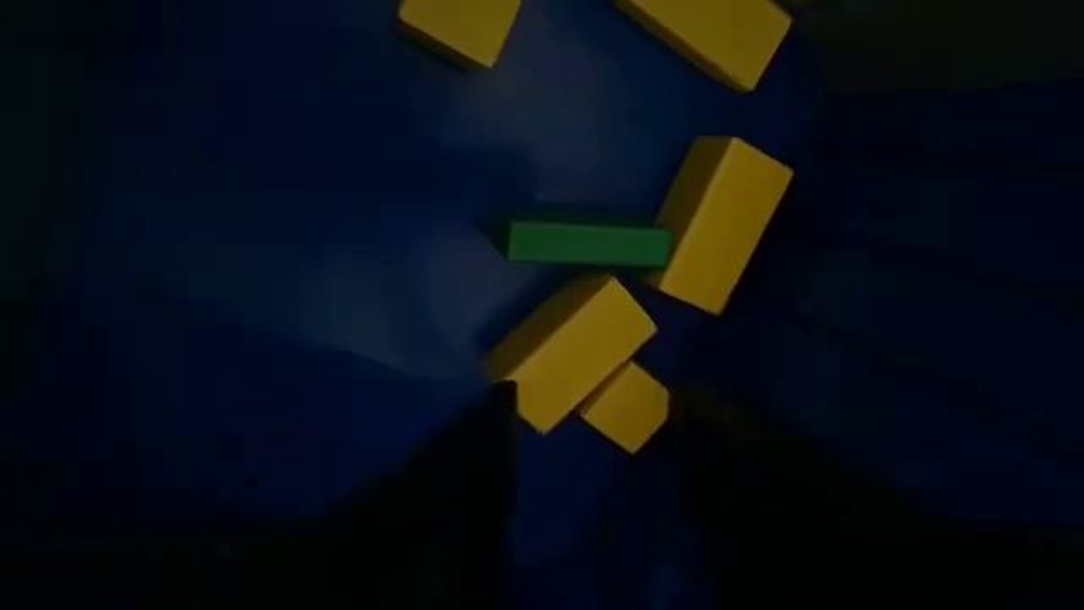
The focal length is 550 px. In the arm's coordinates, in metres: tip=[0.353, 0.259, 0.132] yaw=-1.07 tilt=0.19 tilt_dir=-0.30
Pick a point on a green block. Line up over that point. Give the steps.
Green block: pixel (544, 243)
Going straight down, the gripper lands at: (536, 302)
Offset right in the picture ≈ 0.001 m
Offset up in the picture ≈ 0.025 m
Picture right, in the arm's axes = (cos(yaw), sin(yaw)) = (cos(-1.07), sin(-1.07)) = (0.480, -0.877)
Picture up, in the arm's axes = (-sin(yaw), cos(yaw)) = (0.877, 0.480)
Move = offset right · picture right + offset up · picture up = 0.001 · (0.480, -0.877) + 0.025 · (0.877, 0.480) = (0.022, 0.011) m
New position = tip + move = (0.353, 0.259) + (0.022, 0.011) = (0.375, 0.270) m
Distance to move = √(0.022² + 0.011²) = 0.025 m
Lined up to begin with (within 0.02 m)? 0.025 ≥ 0.02, so no
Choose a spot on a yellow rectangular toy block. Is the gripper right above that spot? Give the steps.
Yellow rectangular toy block: pixel (627, 407)
Going straight down, the gripper lands at: (536, 302)
Offset right in the picture ≈ 0.033 m
Offset up in the picture ≈ -0.040 m
Picture right, in the arm's axes = (cos(yaw), sin(yaw)) = (cos(-1.07), sin(-1.07)) = (0.480, -0.877)
Picture up, in the arm's axes = (-sin(yaw), cos(yaw)) = (0.877, 0.480)
Move = offset right · picture right + offset up · picture up = 0.033 · (0.480, -0.877) + (-0.040) · (0.877, 0.480) = (-0.019, -0.048) m
New position = tip + move = (0.353, 0.259) + (-0.019, -0.048) = (0.334, 0.211) m
Distance to move = √((-0.019)² + (-0.048)²) = 0.052 m
Lined up (within 0.02 m)? 0.052 ≥ 0.02, so no
